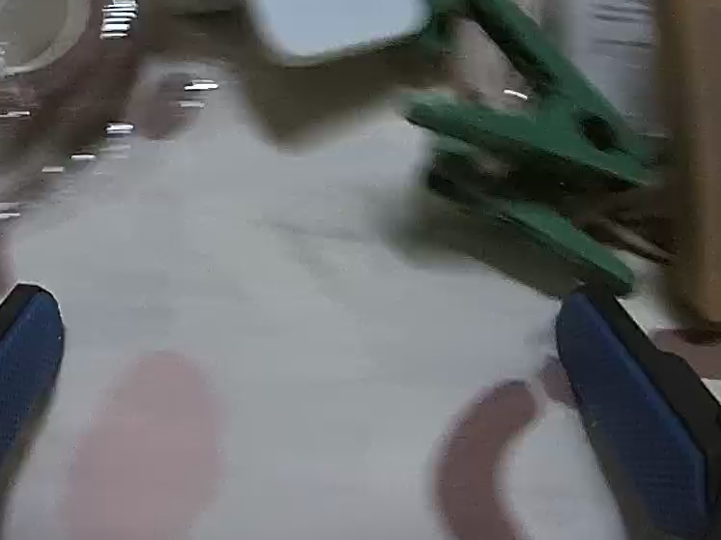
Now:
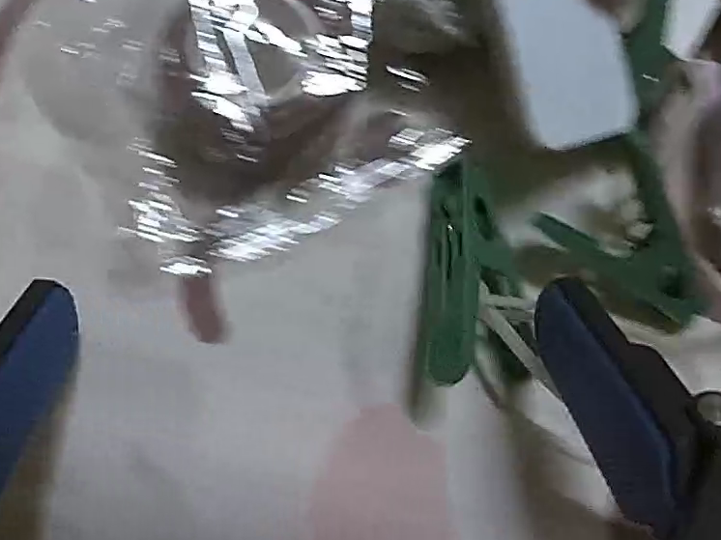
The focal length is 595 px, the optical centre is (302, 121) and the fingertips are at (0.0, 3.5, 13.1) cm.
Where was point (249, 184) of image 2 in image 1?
[21, 149]
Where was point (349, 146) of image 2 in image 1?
[139, 106]
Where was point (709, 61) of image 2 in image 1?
out of view
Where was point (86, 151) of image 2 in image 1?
out of view
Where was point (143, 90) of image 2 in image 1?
out of view
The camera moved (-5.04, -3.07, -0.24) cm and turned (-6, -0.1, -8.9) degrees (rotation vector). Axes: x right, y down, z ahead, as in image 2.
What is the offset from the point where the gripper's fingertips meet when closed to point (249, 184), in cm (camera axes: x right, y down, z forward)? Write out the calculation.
Match in image 1: (21, 149)
Lens distortion: too large to triangulate
Estimated depth ≈ 13.8 cm
Right of the camera = (x − centre x) × depth / focal length = (249 − 302) × 13.8 / 595 = -1.2 cm
Down from the camera = (y − centre y) × depth / focal length = (184 − 121) × 13.8 / 595 = 1.5 cm
Offset = (right, down, depth) − fingertips = (-1.2, 1.5, 13.8) − (0.0, 3.5, 13.1) = (-1.2, -2.0, 0.7) cm
Is that point where the fingertips would close? maybe
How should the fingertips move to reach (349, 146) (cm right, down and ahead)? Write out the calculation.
Match in image 1: (139, 106)
Lens distortion: small
With the camera's turn undone = (139, 106) rotated by (6, 0.1, 8.9) degrees = (148, 18)
Disparity in x = 148 − 349 = -201 px
Pixels from centre = 148 − 302 = -154 px
Depth = (focal length × move right − pixels from centre × move ahead) / disparity = (595 × (-5.04) − (-154) × (-0.24)) / (-201) = (-2998.8 − 36.96) / (-201) = -3035.76 / (-201) = 15.1 cm
Right of the camera = (x − centre x) × depth / focal length = (349 − 302) × 15.1 / 595 = 1.2 cm
Down from the camera = (y − centre y) × depth / focal length = (146 − 121) × 15.1 / 595 = 0.6 cm
Offset = (right, down, depth) − fingertips = (1.2, 0.6, 15.1) − (0.0, 3.5, 13.1) = (1.2, -2.9, 2.0) cm
Is that point where the fingertips would close? no
